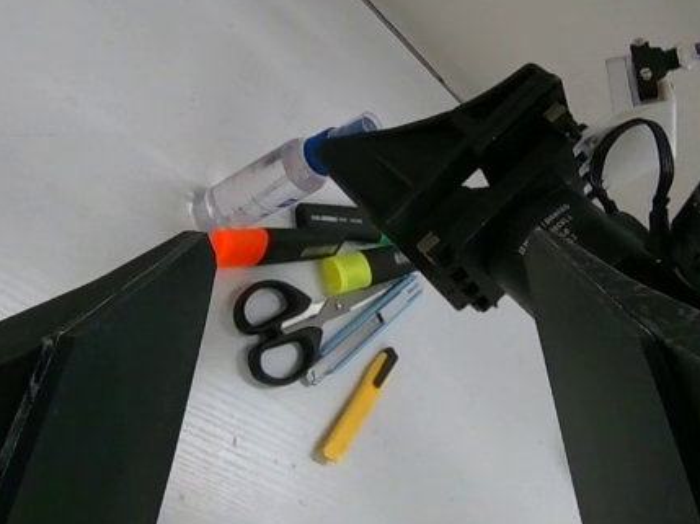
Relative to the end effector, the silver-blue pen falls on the left.
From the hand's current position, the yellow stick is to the left.
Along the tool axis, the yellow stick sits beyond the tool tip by 6 centimeters.
